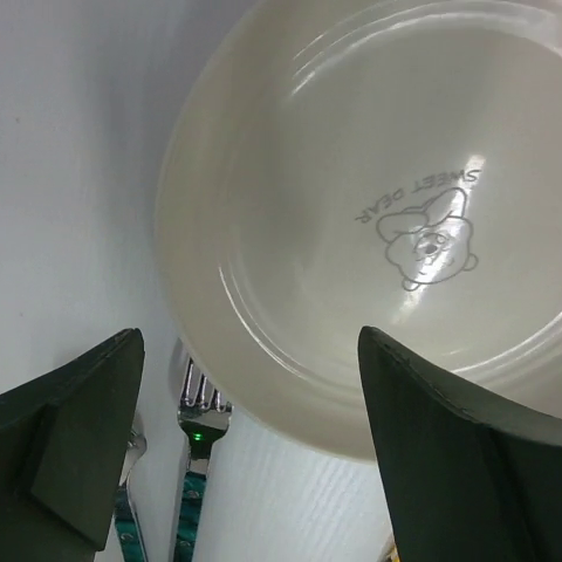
[request] How far forward is the cream plate near column 392, row 224, measured from the fingertips along where the gripper points?
(A) 5 centimeters
(B) 3 centimeters
[reply] (A) 5 centimeters
[request] How far is the cream plate near column 392, row 224 laterally from where the fingertips are?
(A) 6 centimeters left
(B) 6 centimeters right
[reply] (B) 6 centimeters right
[request] 2 centimeters forward along the gripper axis — would that still leave it short of the fork near column 196, row 410?
(A) No
(B) Yes
[reply] (A) No
[request] Should the end effector go left or right so it's aligned with the fork near column 196, row 410?
(A) right
(B) left
[reply] (B) left
